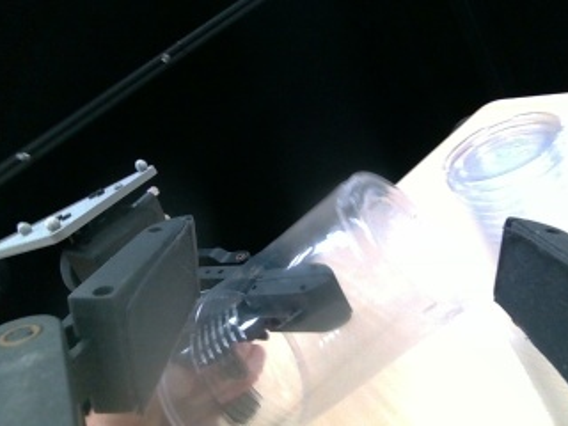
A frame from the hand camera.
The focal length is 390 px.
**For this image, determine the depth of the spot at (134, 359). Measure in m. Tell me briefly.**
The distance from the camera to the spot at (134, 359) is 0.07 m.

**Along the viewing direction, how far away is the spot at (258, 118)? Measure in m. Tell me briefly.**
The z-distance from the camera to the spot at (258, 118) is 1.14 m.

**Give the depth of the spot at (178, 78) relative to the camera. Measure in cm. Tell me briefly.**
From where the picture was taken, the spot at (178, 78) is about 107 cm away.

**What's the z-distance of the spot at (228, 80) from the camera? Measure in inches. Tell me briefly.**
The spot at (228, 80) lies at roughly 44 in from the camera.

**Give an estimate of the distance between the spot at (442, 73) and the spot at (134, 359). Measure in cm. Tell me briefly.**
The spot at (134, 359) lies at a distance from the spot at (442, 73) of about 143 cm.

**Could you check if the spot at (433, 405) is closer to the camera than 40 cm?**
yes

